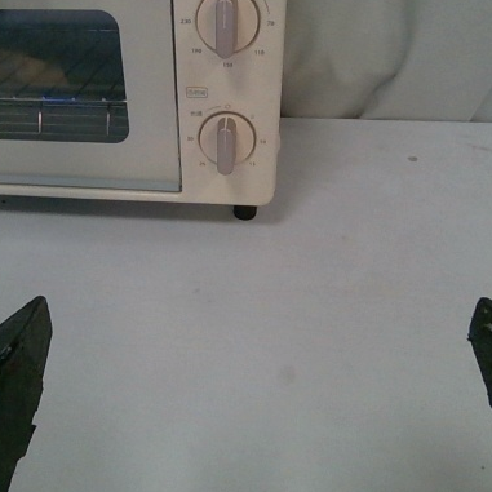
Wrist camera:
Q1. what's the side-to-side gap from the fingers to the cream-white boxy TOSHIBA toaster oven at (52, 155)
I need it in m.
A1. left 0.117 m

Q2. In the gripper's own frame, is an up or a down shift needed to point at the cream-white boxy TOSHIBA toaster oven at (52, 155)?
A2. down

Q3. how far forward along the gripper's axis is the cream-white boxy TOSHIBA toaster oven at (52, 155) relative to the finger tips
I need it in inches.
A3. 9.6 in

